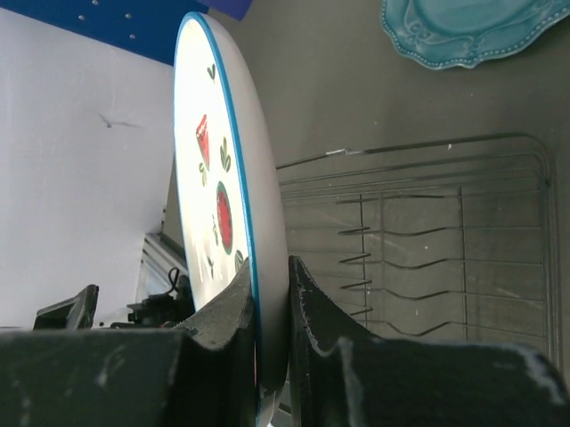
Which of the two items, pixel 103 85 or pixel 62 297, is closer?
pixel 103 85

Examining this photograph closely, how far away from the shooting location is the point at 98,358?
3.3 centimetres

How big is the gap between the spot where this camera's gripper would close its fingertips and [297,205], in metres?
0.356

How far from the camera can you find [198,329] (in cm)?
7.5

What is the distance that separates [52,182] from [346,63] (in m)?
0.634

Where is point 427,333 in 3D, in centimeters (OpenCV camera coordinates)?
(15.1, 12.3, 36.6)

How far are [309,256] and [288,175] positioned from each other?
12.3 cm

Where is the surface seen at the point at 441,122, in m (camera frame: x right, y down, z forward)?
(0.161, -0.097, 0.357)

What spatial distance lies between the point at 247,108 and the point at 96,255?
846 millimetres

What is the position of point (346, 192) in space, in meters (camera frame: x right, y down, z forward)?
(0.078, -0.030, 0.440)

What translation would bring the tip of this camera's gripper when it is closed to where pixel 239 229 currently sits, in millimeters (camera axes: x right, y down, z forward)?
(-20, -13, 29)

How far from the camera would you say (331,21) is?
456mm

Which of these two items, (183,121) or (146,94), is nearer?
(183,121)

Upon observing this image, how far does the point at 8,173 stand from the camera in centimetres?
66.1

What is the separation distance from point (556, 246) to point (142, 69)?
0.794 meters

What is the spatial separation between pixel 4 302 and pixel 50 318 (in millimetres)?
687

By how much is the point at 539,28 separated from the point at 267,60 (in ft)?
1.200

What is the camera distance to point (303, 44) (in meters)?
0.493

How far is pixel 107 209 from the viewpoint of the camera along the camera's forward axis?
80.6cm

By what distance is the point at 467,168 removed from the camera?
0.339 m

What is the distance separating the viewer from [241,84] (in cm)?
11.2

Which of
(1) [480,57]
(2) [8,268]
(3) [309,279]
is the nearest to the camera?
(3) [309,279]

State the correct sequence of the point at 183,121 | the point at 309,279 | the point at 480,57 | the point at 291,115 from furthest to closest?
the point at 291,115 > the point at 480,57 > the point at 183,121 > the point at 309,279

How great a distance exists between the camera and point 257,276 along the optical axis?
101 mm

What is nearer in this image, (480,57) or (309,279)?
(309,279)

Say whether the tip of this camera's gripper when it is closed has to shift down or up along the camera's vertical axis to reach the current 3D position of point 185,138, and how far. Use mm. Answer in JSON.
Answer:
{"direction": "up", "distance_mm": 75}

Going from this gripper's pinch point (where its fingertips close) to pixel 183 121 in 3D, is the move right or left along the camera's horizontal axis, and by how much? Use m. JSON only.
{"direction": "left", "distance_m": 0.065}
